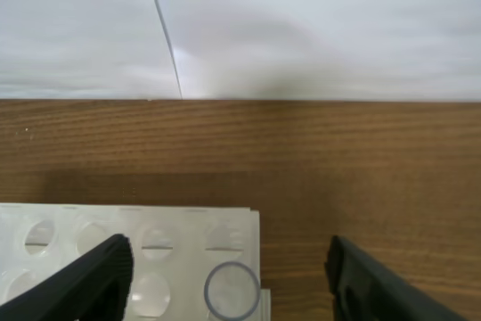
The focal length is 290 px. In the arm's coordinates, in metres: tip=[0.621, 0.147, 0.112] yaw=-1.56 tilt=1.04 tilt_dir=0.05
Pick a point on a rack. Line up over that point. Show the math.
Rack: pixel (185, 267)
Spot straight below the gripper: (232, 272)
Offset right in the picture ≈ -0.021 m
Offset up in the picture ≈ 0.002 m
Picture right, in the arm's axes = (cos(yaw), sin(yaw)) = (cos(-1.56), sin(-1.56)) = (0.011, -1.000)
Picture up, in the arm's axes = (-sin(yaw), cos(yaw)) = (1.000, 0.011)
Move = offset right × picture right + offset up × picture up = -0.021 × (0.011, -1.000) + 0.002 × (1.000, 0.011) = (0.002, 0.021) m
Target = tip + move = (0.621, 0.147) + (0.002, 0.021) = (0.623, 0.168) m
Distance to move = √(0.002² + 0.021²) = 0.021 m
Lined up to begin with (within 0.02 m)? 0.021 ≥ 0.02, so no
